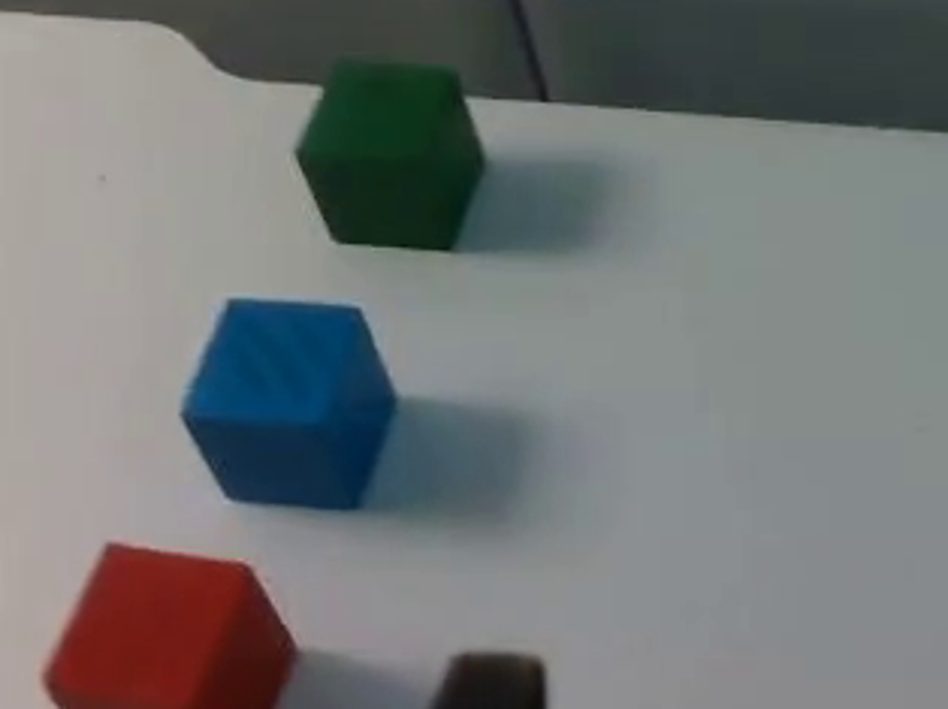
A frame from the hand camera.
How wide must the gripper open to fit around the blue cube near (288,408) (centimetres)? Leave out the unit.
7.4
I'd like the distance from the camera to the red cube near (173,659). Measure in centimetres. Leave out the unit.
54.3
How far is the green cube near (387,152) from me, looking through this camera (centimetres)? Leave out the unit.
66.7
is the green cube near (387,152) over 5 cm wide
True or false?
True
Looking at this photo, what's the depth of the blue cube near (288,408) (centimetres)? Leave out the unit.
59.3
